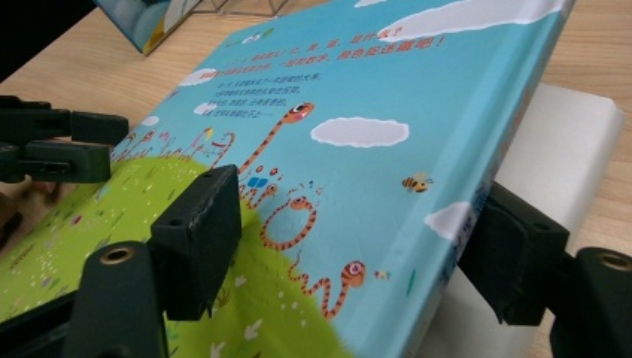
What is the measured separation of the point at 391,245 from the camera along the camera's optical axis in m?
0.069

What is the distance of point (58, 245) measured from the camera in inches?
7.47

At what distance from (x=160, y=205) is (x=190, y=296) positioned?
9.7 cm

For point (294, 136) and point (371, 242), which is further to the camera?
point (294, 136)

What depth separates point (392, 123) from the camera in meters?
0.094

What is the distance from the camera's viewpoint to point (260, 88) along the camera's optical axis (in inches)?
7.18

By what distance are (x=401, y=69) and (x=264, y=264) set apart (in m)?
0.080

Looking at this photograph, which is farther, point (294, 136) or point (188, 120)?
point (188, 120)

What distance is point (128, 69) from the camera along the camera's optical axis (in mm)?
341

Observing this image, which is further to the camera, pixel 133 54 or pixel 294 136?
pixel 133 54

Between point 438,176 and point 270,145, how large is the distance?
74 mm

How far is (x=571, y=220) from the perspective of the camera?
0.117 m

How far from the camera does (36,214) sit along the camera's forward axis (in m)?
0.253

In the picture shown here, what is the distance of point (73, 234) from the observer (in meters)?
0.187

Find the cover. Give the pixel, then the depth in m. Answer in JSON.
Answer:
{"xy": [358, 90], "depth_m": 0.120}

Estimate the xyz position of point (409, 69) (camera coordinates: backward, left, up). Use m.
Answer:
(-0.110, -0.032, 0.037)

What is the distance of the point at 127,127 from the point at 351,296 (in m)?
0.256

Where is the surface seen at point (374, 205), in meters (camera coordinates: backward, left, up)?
(-0.078, -0.014, -0.006)
